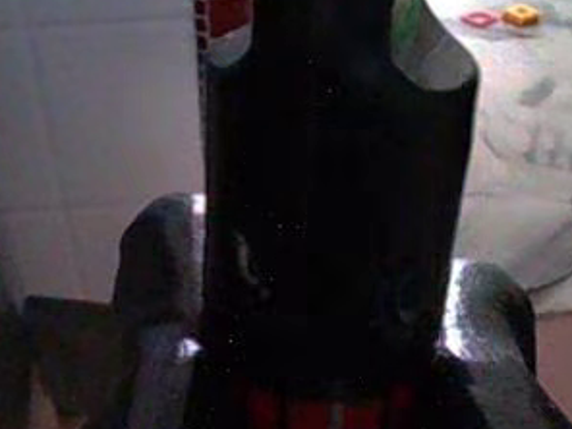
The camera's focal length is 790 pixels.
dist the spot at pixel (542, 267) to the spot at pixel (12, 28)?
[A] 897 millimeters [B] 508 millimeters
A
In terms of distance from the camera, does the spot at pixel (16, 188) exceed the spot at pixel (547, 256)?
[A] No [B] Yes
A
Distance, the spot at pixel (107, 95) to the spot at pixel (157, 6)?
[A] 80 millimeters [B] 123 millimeters
B
Find the distance between the spot at pixel (157, 6) and the camera.
[A] 1598 millimeters [B] 868 millimeters
B
